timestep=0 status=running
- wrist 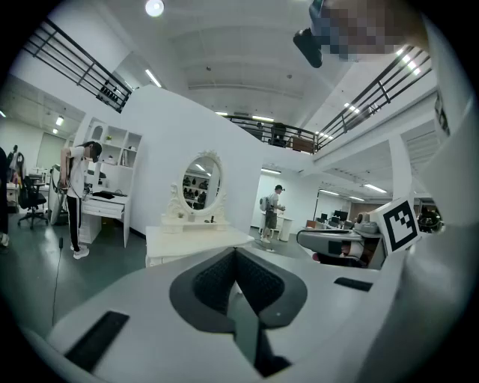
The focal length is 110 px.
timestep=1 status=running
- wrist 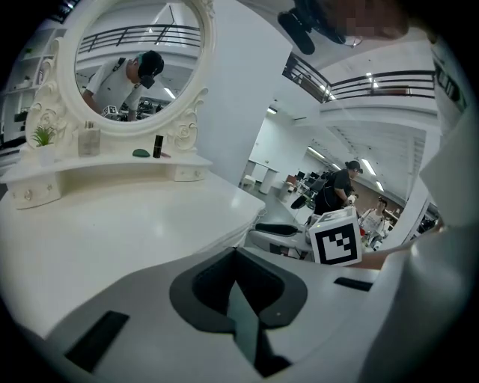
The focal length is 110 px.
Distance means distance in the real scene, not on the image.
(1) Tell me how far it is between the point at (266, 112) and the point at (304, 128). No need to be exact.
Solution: 3.6 m.
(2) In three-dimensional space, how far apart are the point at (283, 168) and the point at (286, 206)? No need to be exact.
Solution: 1.4 m.
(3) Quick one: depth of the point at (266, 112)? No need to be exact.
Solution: 0.7 m.
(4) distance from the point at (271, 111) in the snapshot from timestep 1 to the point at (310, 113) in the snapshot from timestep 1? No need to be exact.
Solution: 1.0 m.
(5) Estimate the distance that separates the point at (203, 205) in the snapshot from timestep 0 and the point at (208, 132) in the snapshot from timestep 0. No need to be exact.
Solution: 1.2 m.
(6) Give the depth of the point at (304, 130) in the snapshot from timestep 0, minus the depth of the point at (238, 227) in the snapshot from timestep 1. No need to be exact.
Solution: 2.8 m.
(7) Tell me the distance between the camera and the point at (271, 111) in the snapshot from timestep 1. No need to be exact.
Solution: 2.5 m.
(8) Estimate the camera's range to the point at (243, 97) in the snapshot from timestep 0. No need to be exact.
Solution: 4.3 m.
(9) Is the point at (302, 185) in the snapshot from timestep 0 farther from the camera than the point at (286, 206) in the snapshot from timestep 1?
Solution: Yes.
